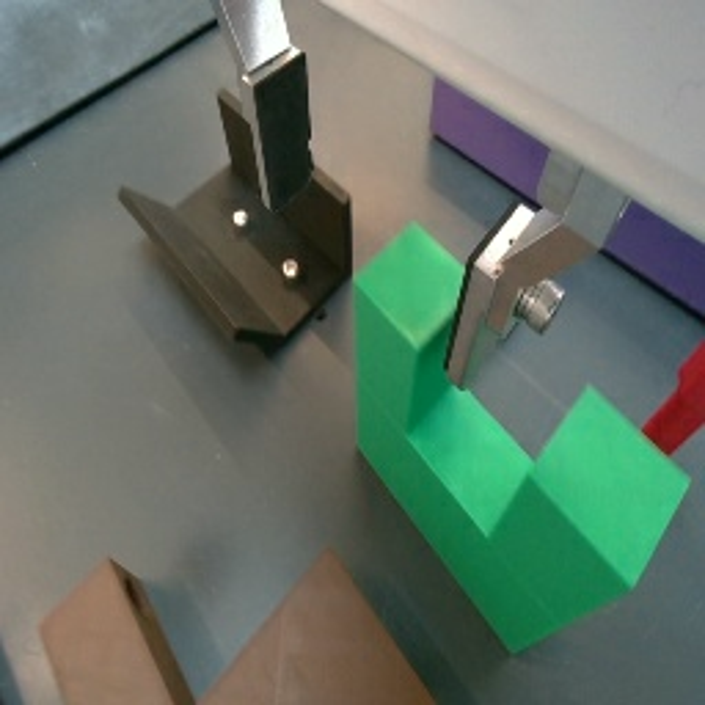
(1) please estimate depth for the surface at [147, 665]
Tell me briefly.
Solution: Somewhere near 16.0 cm.
(2) What's the distance to the surface at [392, 246] from the camera position? Tell me briefly.
Solution: The camera is 15.0 cm from the surface at [392, 246].
(3) What's the length of the vector from the surface at [359, 276] to the surface at [576, 521]? Tell me briefly.
Solution: 8.3 cm
(4) How far apart are the surface at [163, 455] and the surface at [623, 450] in real space, point to point? Tell me briefly.
Solution: I get 20.7 cm.
(5) Depth to the surface at [400, 356], please. Tell me briefly.
Solution: The camera is 14.2 cm from the surface at [400, 356].
(6) how far is the surface at [147, 665] from the surface at [400, 356] in real life
Tell me briefly.
Solution: ~12.8 cm
(7) Out of the surface at [623, 450] and the surface at [359, 276], which one is the farther away? Tell me briefly.
Solution: It's the surface at [359, 276].
(8) Camera distance of the surface at [576, 521]? Tell me briefly.
Solution: Around 10.9 cm.
